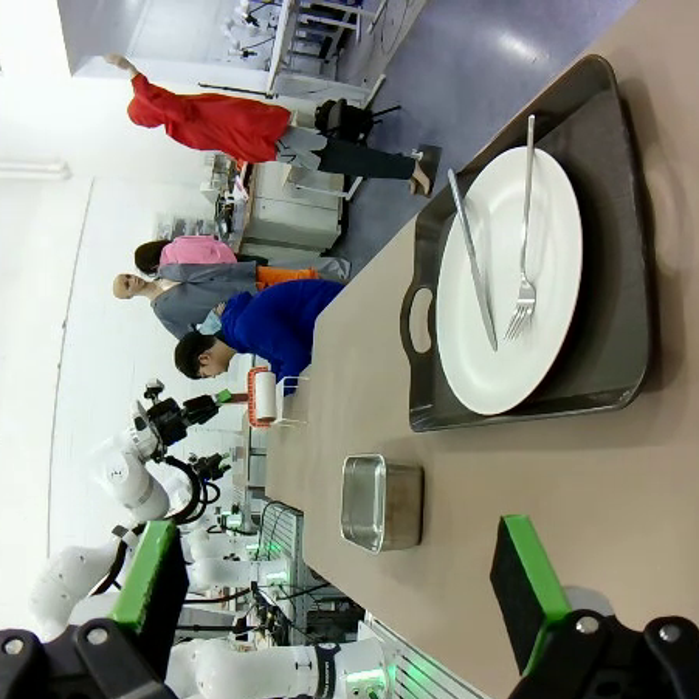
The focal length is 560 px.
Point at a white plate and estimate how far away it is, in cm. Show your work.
Position in the image: (492, 380)
Edges: (486, 415), (523, 194)
Size in pixels = sqrt((523 - 486)^2 + (415 - 194)^2) = 224 px
Real size ≈ 21.1 cm
Depth = focal length * real size / size in pixels = 560 * 21.1 / 224 = 52.8 cm
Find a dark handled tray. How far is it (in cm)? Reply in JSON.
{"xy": [599, 372], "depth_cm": 39.8}
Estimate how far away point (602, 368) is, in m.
0.396
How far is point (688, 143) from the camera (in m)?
0.316
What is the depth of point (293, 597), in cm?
213.7
